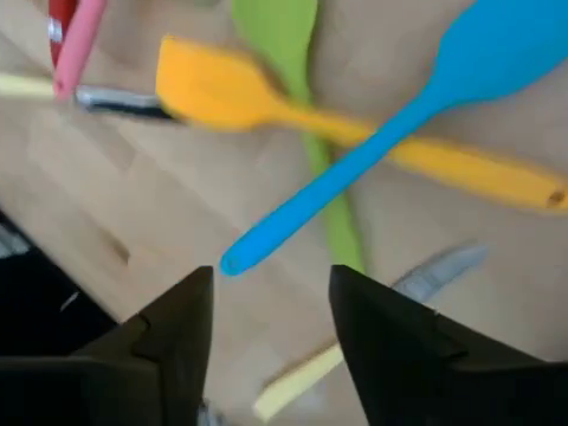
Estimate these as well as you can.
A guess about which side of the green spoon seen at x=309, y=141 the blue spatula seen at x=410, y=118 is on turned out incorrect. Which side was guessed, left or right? Left.
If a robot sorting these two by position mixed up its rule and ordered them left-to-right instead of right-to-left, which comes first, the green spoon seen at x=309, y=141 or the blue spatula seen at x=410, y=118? The green spoon.
